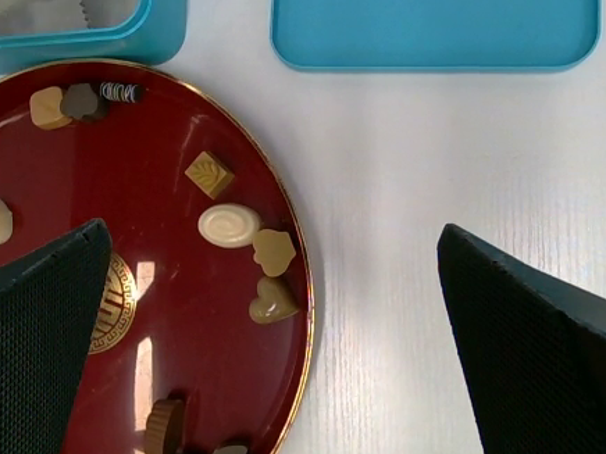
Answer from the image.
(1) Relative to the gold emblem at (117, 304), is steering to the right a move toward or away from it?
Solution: away from
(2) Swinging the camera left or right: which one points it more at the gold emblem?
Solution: left
